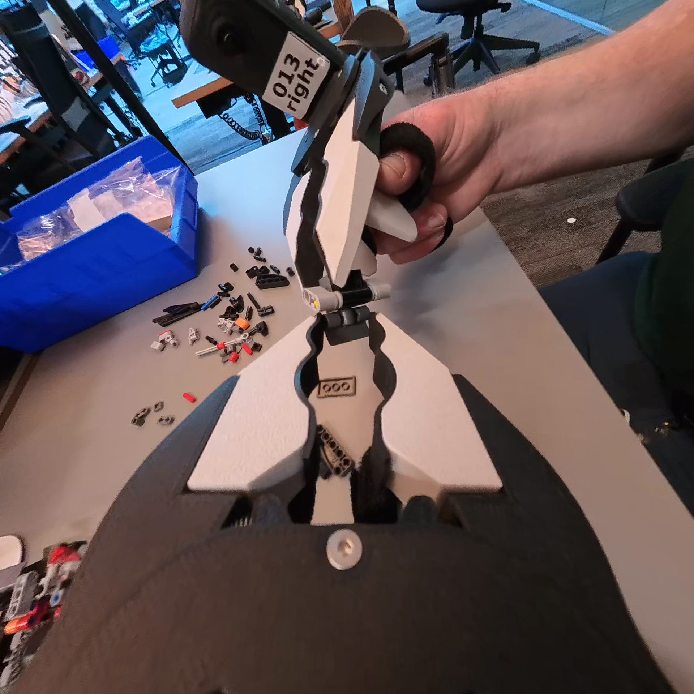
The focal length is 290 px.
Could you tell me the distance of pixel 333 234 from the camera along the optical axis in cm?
12.3

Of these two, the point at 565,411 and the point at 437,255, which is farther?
the point at 437,255

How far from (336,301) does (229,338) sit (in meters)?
0.21

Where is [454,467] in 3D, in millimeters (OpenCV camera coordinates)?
(24, 27, 66)

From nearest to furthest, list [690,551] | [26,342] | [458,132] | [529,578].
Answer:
[529,578] → [690,551] → [458,132] → [26,342]

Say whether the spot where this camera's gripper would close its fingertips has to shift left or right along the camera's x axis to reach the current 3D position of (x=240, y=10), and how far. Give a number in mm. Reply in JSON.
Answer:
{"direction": "left", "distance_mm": 55}

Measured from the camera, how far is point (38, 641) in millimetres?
186

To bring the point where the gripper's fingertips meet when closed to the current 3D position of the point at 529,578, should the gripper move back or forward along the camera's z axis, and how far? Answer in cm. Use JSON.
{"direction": "back", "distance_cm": 10.6}

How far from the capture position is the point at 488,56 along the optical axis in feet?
5.75

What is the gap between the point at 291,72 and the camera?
0.18 meters

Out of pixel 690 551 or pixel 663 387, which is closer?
pixel 690 551

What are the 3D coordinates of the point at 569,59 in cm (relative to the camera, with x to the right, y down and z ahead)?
(15.0, -19.4, 19.6)

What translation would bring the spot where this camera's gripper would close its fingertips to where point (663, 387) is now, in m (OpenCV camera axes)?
(0.247, 0.047, 0.076)

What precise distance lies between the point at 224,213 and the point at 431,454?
1.599ft

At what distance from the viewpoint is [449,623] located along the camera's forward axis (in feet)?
0.14

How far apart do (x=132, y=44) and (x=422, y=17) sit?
4090 mm

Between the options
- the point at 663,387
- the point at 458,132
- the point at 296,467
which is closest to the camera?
the point at 296,467

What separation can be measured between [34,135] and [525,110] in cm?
244.2

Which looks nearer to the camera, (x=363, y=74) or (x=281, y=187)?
(x=363, y=74)

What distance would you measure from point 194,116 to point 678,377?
4389 mm

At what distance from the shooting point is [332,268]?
0.12 m

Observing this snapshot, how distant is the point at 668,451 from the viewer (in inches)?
8.22

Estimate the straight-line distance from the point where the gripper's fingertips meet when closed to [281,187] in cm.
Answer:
37.1

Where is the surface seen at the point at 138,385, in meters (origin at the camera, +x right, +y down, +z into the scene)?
(-0.222, 0.041, 0.310)

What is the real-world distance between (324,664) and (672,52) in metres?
0.34

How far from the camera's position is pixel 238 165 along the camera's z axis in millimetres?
518

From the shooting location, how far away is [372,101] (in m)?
0.13
